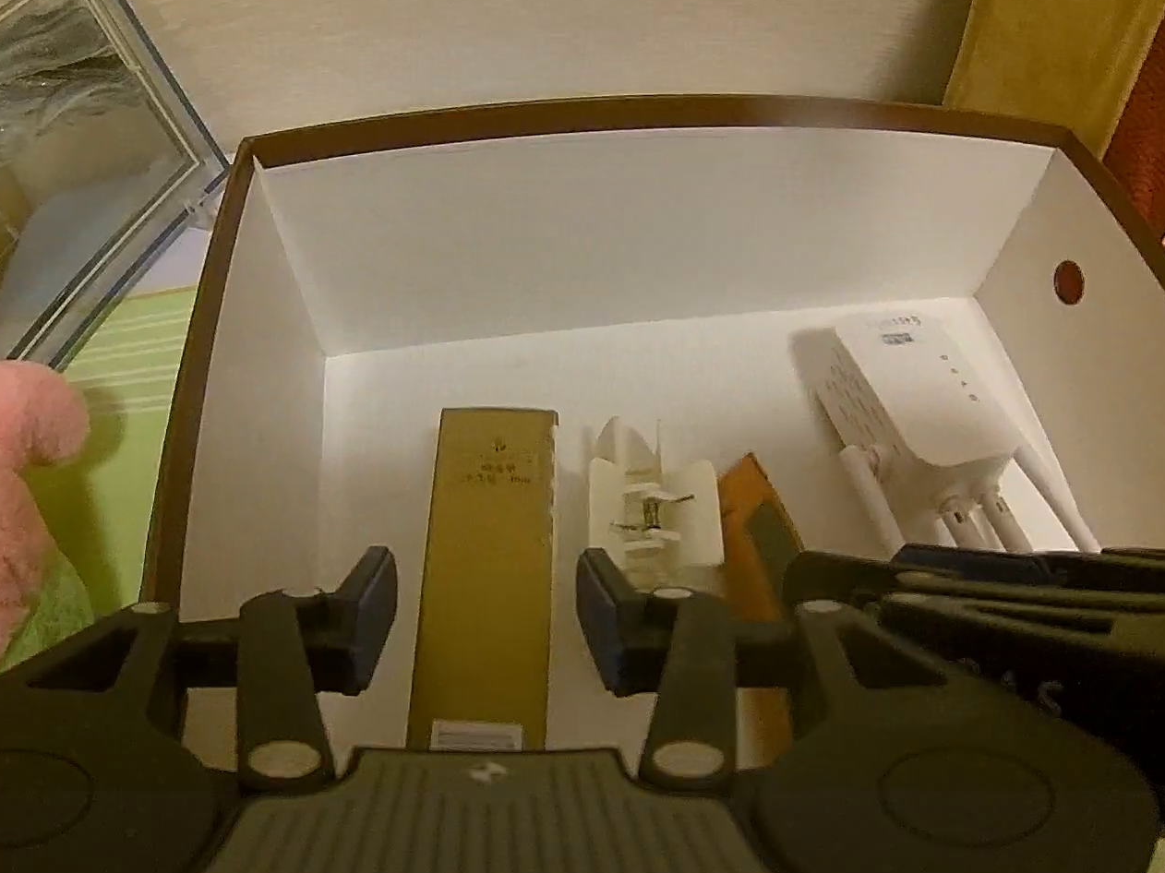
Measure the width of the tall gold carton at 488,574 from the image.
around 3.5 centimetres
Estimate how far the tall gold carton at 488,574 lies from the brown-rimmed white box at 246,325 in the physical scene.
around 10.0 centimetres
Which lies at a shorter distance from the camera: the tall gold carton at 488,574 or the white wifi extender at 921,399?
the tall gold carton
